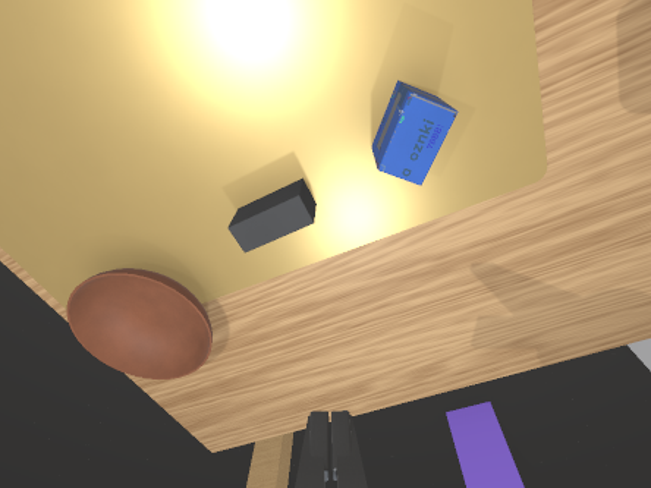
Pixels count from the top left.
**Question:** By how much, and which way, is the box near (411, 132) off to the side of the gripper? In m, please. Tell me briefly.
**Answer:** That's 0.071 meters to the right.

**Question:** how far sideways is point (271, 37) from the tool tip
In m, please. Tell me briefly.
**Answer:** Something like 0.049 meters to the left.

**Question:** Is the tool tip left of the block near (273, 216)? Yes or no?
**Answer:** no

